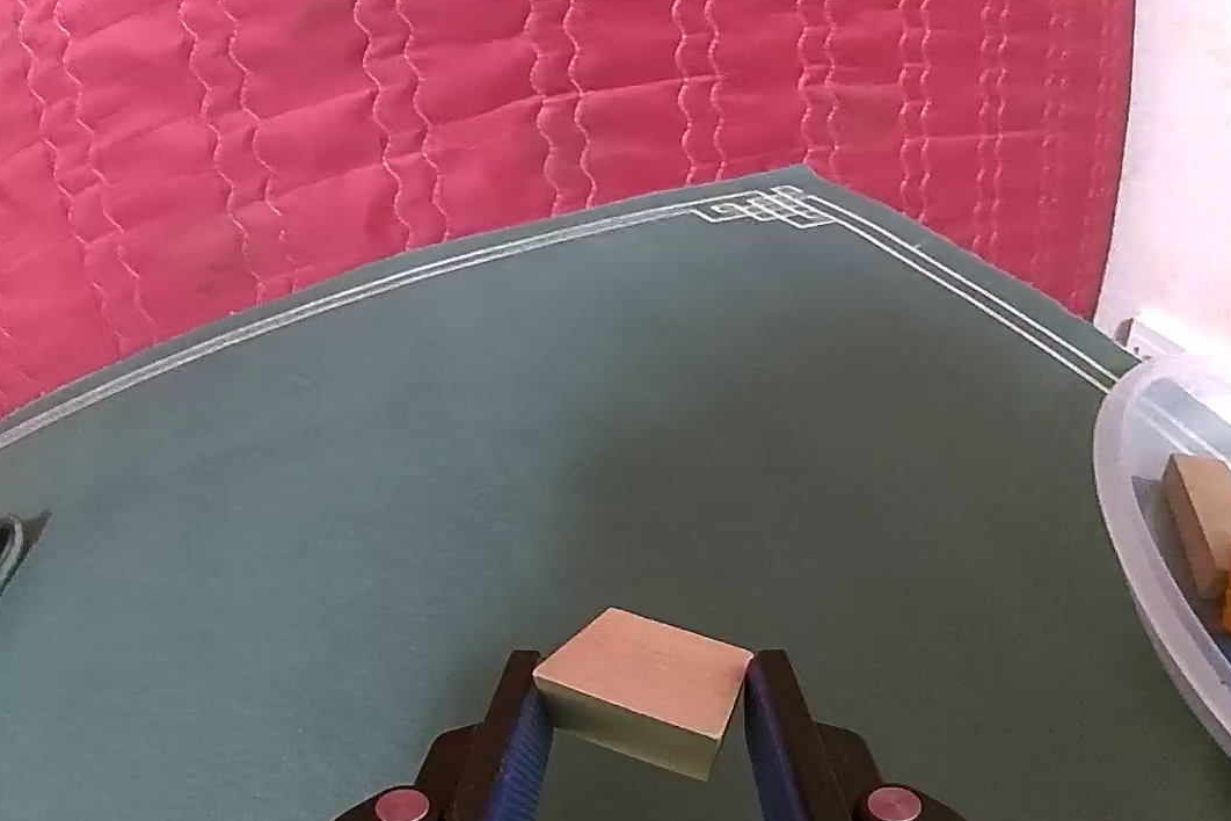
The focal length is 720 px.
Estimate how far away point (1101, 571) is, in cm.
19.2
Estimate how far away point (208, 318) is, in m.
0.362
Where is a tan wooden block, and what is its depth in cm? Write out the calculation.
Position in the image: (653, 691)
Opposite edges: (550, 656), (730, 717)
Size in the image = √((730 − 550)² + (717 − 656)²) = 190 px
True size ≈ 2.9 cm
Depth = focal length × true size ÷ size in the image = 720 × 2.9 ÷ 190 = 11.0 cm
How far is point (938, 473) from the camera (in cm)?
23.1
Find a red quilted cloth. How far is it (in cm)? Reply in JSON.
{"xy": [151, 6], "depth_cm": 24.9}
